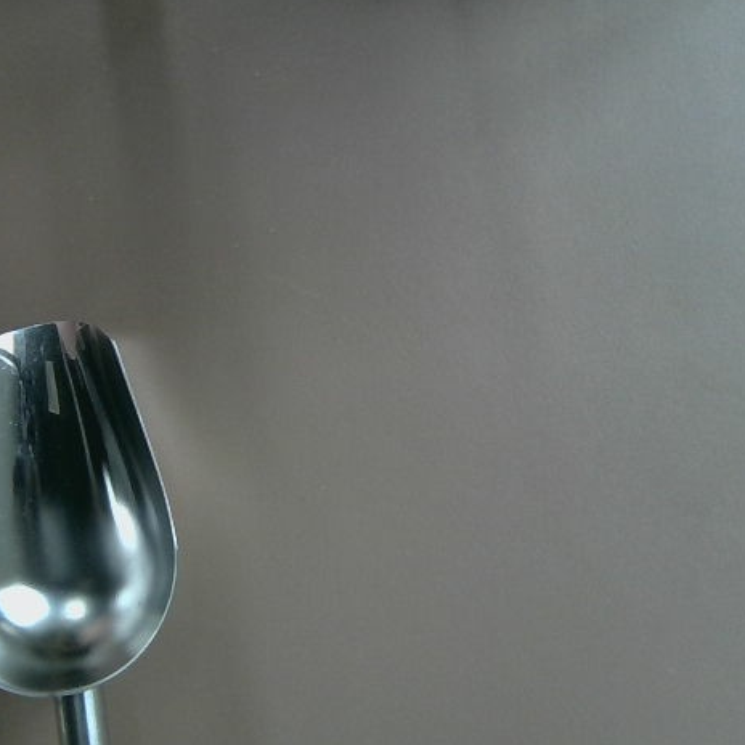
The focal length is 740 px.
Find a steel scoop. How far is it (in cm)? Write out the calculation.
Location: (52, 504)
Endpoints: (53, 323), (53, 696)
Size in the image = 696 - 323 = 373 px
Real size ≈ 15.0 cm
Distance from the camera = focal length · real size / size in the image = 740 · 15.0 / 373 = 29.8 cm
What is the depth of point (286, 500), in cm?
32.9
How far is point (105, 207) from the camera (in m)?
0.325
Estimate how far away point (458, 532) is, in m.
0.328
